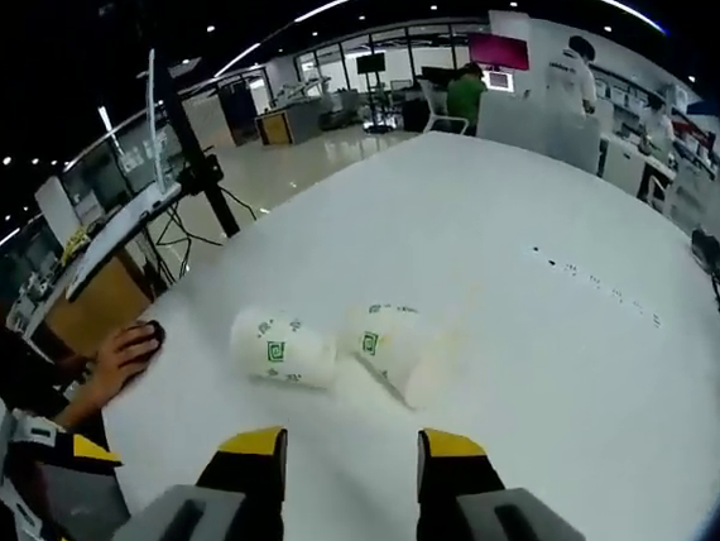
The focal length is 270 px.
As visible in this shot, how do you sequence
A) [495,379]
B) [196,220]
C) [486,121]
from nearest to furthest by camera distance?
[495,379], [486,121], [196,220]

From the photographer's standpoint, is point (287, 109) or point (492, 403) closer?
point (492, 403)

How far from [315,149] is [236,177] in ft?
3.804

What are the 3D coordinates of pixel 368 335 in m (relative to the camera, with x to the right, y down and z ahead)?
(0.007, 0.051, 0.205)

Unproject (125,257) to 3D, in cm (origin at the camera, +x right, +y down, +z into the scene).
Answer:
(-174.5, -17.2, 141.8)

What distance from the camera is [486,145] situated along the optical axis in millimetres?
714

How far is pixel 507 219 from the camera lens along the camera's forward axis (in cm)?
39.4

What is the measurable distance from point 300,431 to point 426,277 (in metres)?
0.222

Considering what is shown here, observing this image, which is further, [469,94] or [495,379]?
[469,94]

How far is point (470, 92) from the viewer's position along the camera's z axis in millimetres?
1495

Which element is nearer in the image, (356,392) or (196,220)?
(356,392)

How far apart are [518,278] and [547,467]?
0.731 feet

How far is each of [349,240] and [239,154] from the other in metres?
5.339

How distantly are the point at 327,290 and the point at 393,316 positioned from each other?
141 mm

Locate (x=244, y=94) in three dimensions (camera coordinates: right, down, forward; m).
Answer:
(-2.333, -3.812, 4.303)

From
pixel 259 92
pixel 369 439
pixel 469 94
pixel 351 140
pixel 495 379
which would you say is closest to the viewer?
pixel 369 439

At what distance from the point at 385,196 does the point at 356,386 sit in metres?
0.374

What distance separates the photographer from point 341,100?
13.184 feet

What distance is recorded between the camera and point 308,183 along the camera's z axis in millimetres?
2478

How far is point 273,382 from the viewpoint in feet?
0.782

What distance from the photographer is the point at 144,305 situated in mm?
1335

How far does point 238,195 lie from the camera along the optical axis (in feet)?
8.857

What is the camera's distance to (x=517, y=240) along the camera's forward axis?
1.144 ft
